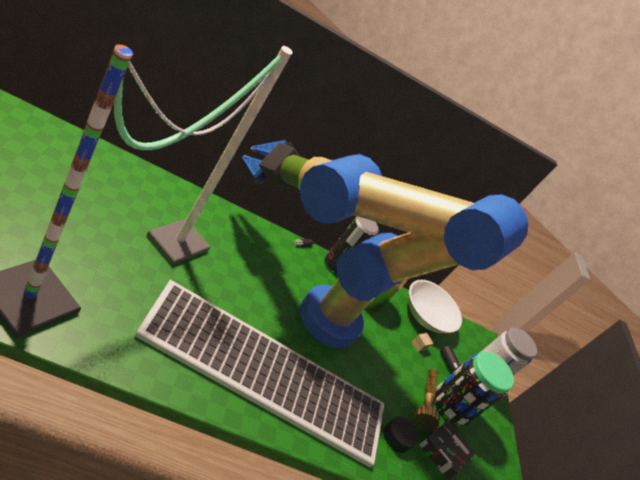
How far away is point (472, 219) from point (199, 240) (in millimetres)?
503

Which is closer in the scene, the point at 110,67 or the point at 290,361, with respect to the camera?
the point at 110,67

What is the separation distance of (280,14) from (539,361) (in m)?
2.15

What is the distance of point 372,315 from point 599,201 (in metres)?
2.89

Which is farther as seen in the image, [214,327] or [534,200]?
[534,200]

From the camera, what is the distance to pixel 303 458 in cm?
100.4

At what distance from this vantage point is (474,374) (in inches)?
45.87

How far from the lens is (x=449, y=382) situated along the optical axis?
1.22 metres

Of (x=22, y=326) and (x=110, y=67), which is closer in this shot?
(x=110, y=67)

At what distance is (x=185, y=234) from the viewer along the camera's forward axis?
3.769 ft

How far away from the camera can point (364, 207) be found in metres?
1.02

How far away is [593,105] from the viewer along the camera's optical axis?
3.63 metres

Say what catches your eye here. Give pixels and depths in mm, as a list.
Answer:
- keyboard (264, 371): 1057 mm
- bolt (426, 412): 1145 mm

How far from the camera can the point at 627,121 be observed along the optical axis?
11.664 feet

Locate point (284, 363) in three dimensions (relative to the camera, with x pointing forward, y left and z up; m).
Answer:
(1.094, 0.060, -0.208)

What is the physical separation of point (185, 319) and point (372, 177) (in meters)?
0.38

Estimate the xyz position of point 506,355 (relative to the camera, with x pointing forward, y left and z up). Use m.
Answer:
(1.262, -0.363, -0.225)

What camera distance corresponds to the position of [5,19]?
58.99 inches
